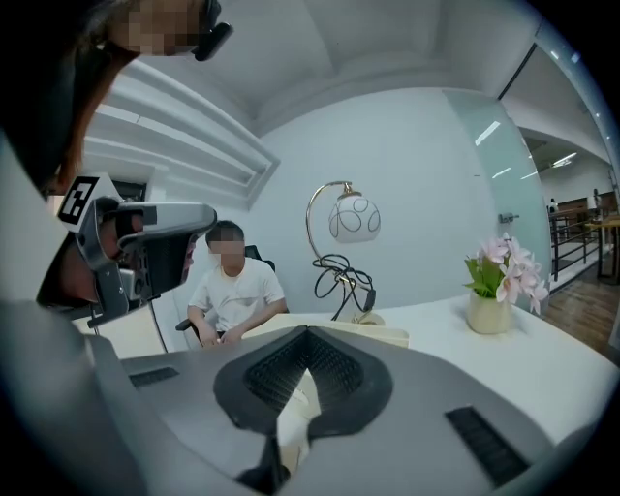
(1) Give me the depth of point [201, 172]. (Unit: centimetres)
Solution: approx. 108.4cm
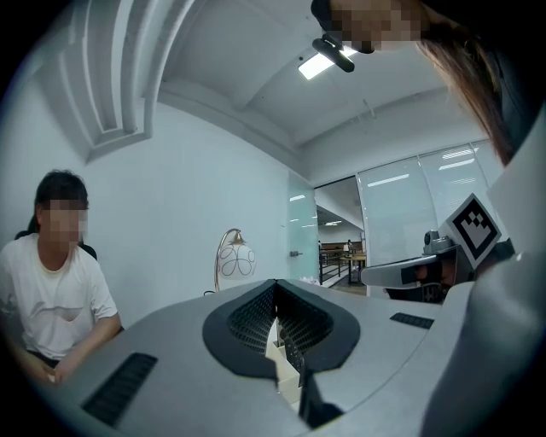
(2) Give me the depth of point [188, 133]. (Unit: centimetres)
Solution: approx. 108.9cm
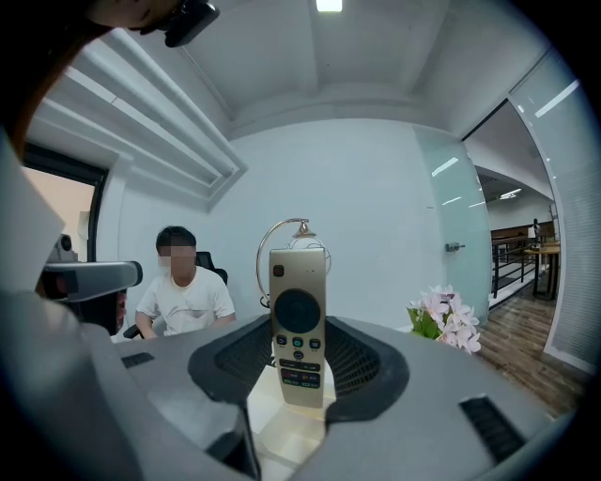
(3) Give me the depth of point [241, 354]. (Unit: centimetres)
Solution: approx. 6.9cm
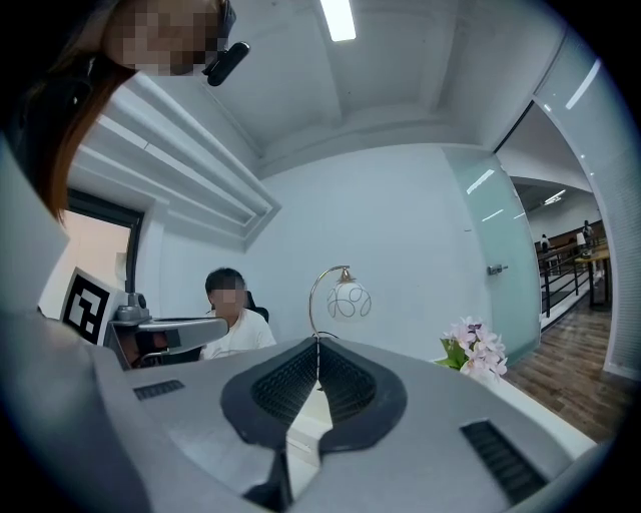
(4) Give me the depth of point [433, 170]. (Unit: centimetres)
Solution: approx. 121.0cm
